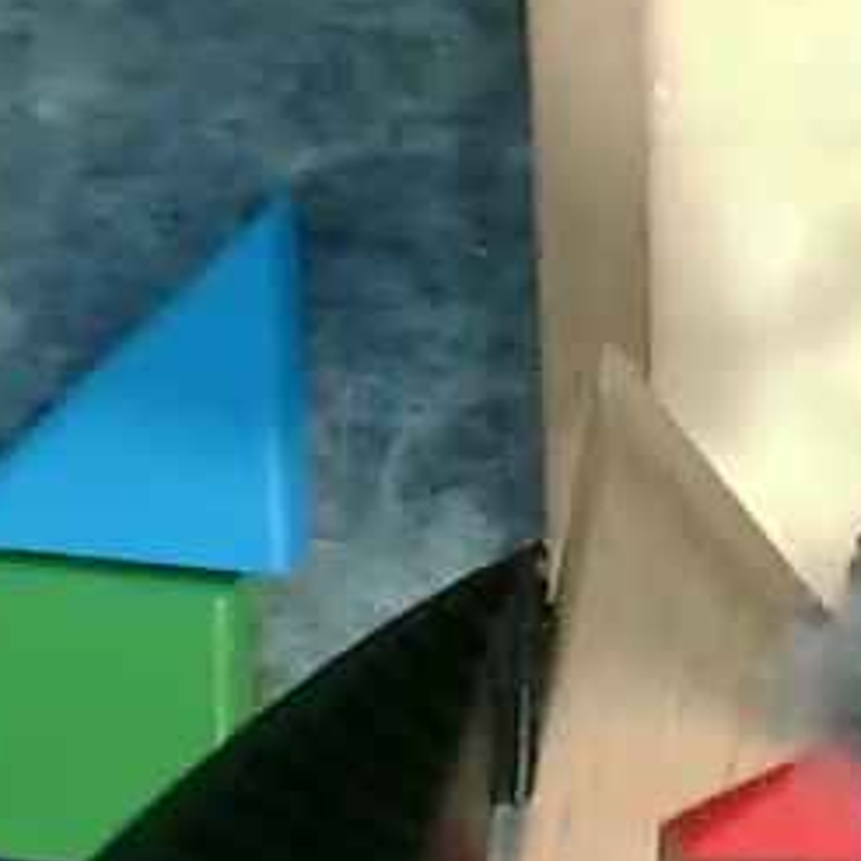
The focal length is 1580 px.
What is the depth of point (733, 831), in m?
0.15
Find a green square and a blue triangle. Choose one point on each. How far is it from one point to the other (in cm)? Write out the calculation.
Green square: pixel (47, 687), depth ≈ 14.8 cm
Blue triangle: pixel (173, 456), depth ≈ 13.9 cm
Offset across the image ≈ 2.6 cm
Depth offset = 14.8 − 13.9 = 0.9 cm
Total distance = √(offset across the image² + depth offset²) = √(2.6² + 0.9²) = 2.8 cm
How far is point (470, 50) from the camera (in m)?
0.13
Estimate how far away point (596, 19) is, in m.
0.12
